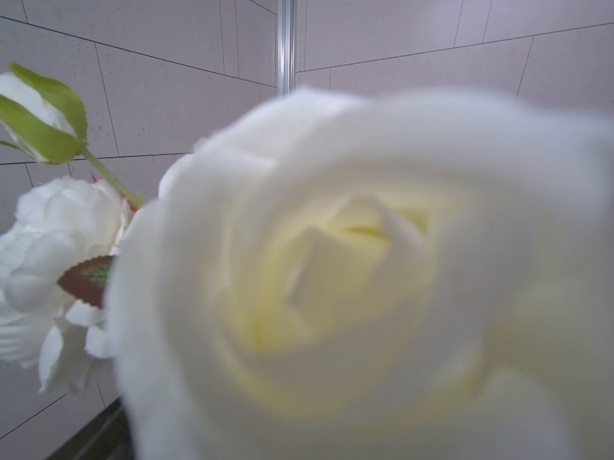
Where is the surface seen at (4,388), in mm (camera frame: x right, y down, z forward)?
(-319, 157, 234)

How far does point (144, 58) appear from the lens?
12.45 inches

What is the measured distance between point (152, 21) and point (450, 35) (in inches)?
19.16

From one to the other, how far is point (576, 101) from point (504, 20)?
0.528ft

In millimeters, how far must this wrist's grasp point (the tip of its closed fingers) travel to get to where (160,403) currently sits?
55

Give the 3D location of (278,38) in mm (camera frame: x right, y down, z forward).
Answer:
(-62, -365, 525)

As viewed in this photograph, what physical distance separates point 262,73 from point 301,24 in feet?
0.558

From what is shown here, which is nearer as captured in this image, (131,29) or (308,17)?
(131,29)

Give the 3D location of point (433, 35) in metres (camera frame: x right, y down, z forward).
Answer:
(0.226, -0.330, 0.499)

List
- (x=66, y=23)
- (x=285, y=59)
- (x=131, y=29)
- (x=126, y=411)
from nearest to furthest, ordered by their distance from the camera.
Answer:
(x=126, y=411) → (x=66, y=23) → (x=131, y=29) → (x=285, y=59)

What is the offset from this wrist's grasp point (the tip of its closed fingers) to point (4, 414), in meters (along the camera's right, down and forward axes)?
(-0.312, 0.133, 0.143)

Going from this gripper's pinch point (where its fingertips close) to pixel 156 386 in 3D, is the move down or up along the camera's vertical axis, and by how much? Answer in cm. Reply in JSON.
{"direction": "up", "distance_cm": 2.3}

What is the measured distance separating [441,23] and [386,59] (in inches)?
3.91

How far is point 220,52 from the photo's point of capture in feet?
1.416

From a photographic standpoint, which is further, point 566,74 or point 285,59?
point 285,59

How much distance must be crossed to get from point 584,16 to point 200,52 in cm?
55.6

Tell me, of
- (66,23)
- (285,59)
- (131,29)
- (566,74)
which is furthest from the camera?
(285,59)

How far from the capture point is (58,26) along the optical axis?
0.757ft

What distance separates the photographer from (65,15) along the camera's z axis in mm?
234

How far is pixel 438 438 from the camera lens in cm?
7.1

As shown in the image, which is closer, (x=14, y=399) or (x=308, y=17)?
(x=14, y=399)

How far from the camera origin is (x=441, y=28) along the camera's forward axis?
49.1cm

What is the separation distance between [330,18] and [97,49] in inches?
18.62

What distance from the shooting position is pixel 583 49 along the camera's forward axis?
0.417 metres

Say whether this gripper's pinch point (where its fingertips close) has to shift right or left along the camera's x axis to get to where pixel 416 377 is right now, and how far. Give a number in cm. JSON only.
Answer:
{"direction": "right", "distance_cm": 3.2}

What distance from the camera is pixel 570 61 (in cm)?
42.9

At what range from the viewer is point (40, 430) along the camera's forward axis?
0.867 ft
